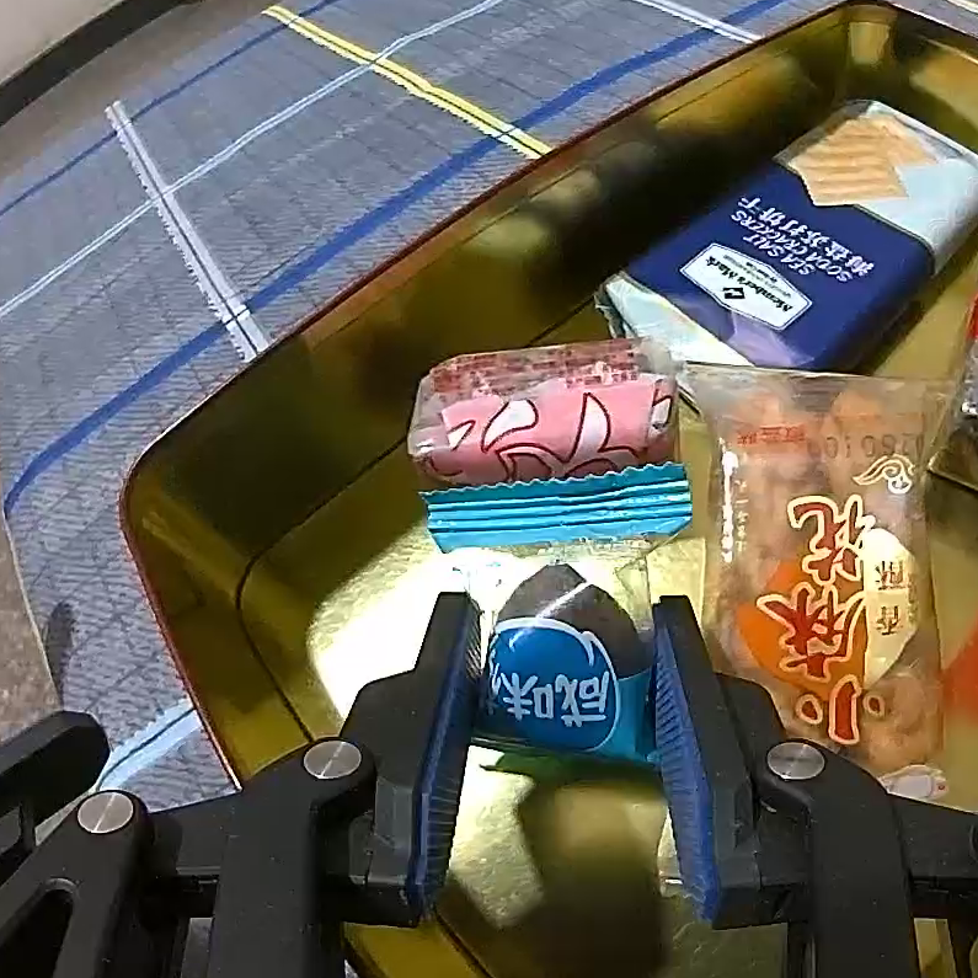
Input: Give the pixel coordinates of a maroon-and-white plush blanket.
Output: Maroon-and-white plush blanket not found
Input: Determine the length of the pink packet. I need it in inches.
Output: 1.9
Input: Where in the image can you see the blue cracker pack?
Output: x=815, y=251
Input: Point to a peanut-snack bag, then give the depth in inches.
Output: x=839, y=571, 4.7 inches
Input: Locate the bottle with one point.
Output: Bottle not visible
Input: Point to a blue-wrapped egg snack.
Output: x=568, y=669
